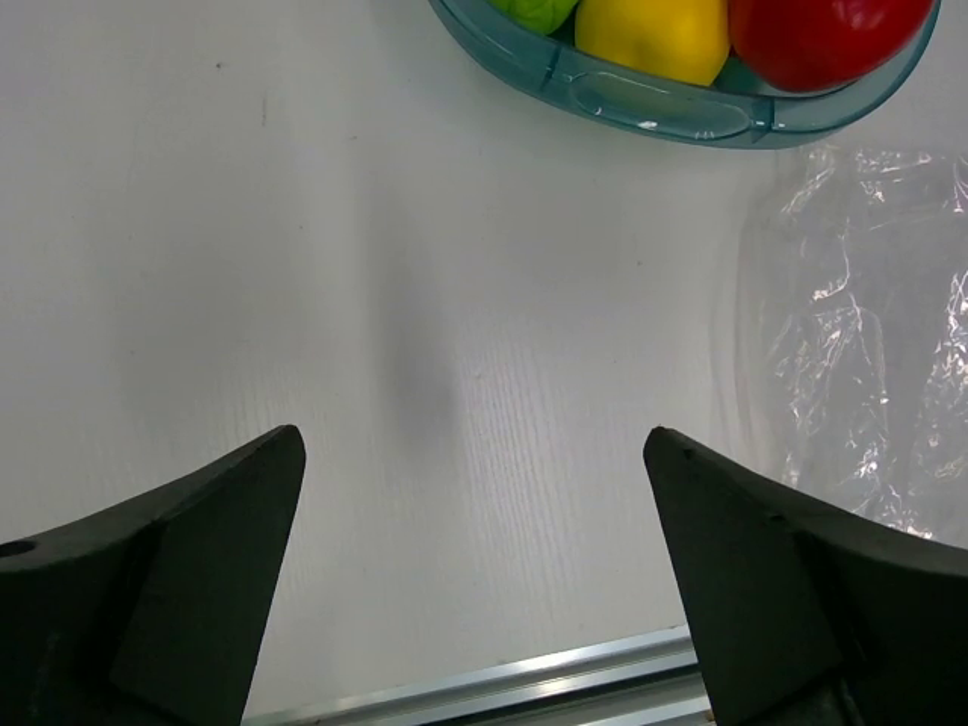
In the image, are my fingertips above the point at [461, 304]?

No.

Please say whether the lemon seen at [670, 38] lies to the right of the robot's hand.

Yes.

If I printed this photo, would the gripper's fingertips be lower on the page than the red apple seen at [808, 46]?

Yes.

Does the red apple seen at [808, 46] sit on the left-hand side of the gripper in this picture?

No.

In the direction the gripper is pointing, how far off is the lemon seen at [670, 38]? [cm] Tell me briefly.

Along the tool axis, the lemon seen at [670, 38] sits beyond the tool tip by 21.2cm.

